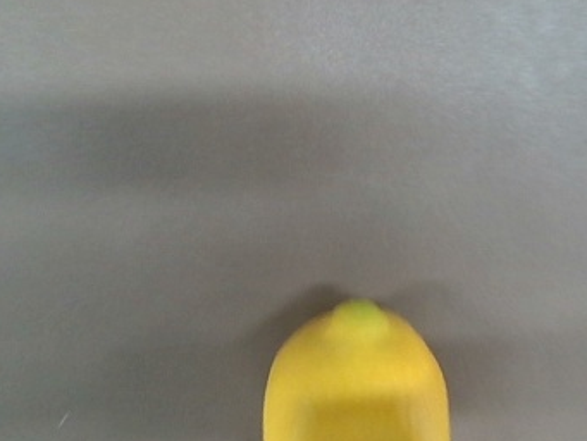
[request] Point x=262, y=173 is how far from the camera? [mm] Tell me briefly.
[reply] Relative to the camera, point x=262, y=173 sits at a depth of 229 mm.
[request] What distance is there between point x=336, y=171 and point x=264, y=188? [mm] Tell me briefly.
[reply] Point x=336, y=171 and point x=264, y=188 are 25 mm apart.
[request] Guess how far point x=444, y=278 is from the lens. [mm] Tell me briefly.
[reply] The range from the camera to point x=444, y=278 is 229 mm.
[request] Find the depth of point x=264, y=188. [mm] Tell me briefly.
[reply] In this image, the depth of point x=264, y=188 is roughly 230 mm.
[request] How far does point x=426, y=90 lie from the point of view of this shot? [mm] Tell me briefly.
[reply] Point x=426, y=90 sits 217 mm from the camera.
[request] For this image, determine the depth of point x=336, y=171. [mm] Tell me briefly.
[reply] Relative to the camera, point x=336, y=171 sits at a depth of 226 mm.
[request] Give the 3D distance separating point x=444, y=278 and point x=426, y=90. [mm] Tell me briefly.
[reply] The distance from point x=444, y=278 to point x=426, y=90 is 65 mm.
